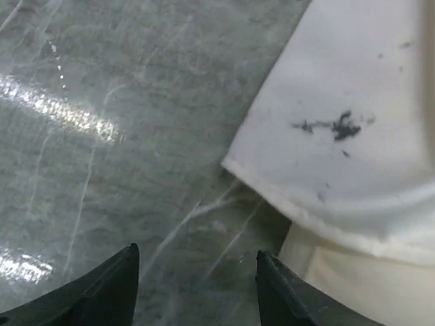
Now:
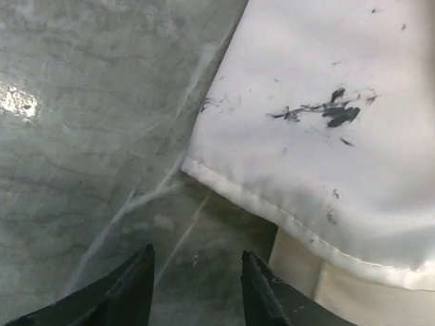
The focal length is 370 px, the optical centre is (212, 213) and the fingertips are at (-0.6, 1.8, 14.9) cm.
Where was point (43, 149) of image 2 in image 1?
[140, 167]
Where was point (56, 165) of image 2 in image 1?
[148, 179]
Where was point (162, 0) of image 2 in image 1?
[231, 66]
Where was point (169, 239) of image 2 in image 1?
[222, 241]
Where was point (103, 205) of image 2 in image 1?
[176, 210]
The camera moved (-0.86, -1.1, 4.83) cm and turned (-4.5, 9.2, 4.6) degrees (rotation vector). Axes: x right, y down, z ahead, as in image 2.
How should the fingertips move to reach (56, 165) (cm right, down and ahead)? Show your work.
Match in image 1: (148, 179)
Lens distortion: small
Corrected for the turn = (148, 179) rotated by (4.5, -9.2, -4.6) degrees = (80, 155)
Disparity in x = 80 − 56 = 24 px
Pixels from centre = 80 − 212 = -132 px
Depth = (focal length × move right − pixels from centre × move ahead) / disparity = (370 × (-0.86) − (-132) × 4.83) / 24 = (-318.2 − (-637.56)) / 24 = 319.36 / 24 = 13.3 cm
Right of the camera = (x − centre x) × depth / focal length = (56 − 212) × 13.3 / 370 = -5.6 cm
Down from the camera = (y − centre y) × depth / focal length = (165 − 213) × 13.3 / 370 = -1.7 cm
From the fingertips = (right, down, depth) − fingertips = (-5.6, -1.7, 13.3) − (-0.6, 1.8, 14.9) = (-5.0, -3.5, -1.6) cm
Would the fingertips close on that exact spot? no
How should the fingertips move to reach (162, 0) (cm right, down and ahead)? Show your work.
Match in image 1: (231, 66)
Lens distortion: small
Corrected for the turn = (231, 66) rotated by (4.5, -9.2, -4.6) degrees = (157, 31)
Disparity in y = 31 − 0 = 31 px
Pixels from centre = 31 − 213 = -182 px
Depth = (focal length × move down − pixels from centre × move ahead) / disparity = (370 × (-1.1) − (-182) × 4.83) / 31 = (-407 − (-879.06)) / 31 = 472.06 / 31 = 15.2 cm
Right of the camera ≈ -2.1 cm
Down from the camera ≈ -8.9 cm
From the fingertips = (right, down, depth) − fingertips = (-2.1, -8.9, 15.2) − (-0.6, 1.8, 14.9) = (-1.5, -10.7, 0.3) cm
Would the fingertips close on that exact spot? no
